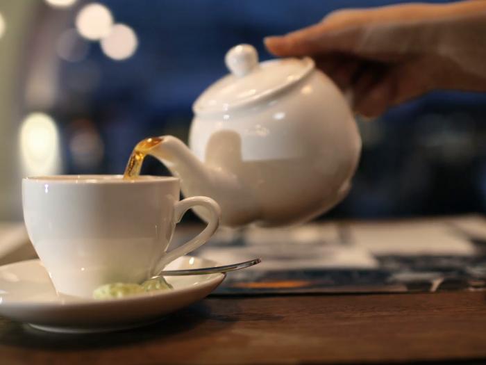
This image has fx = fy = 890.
Q1. what depth is the spot at (331,49) at
(Unit: metres) Just the number.
A1. 0.738

Q2. Distance from the teacup rim @ (98,179) to the spot at (235,55), in metres? Just the number.
A2. 0.147

Q3. So which is further, the teapot lid or the green garnish on saucer?
A3. teapot lid

Q4. How much distance separates the camera from the teacup rim, in metres? Just the number.
A4. 0.539

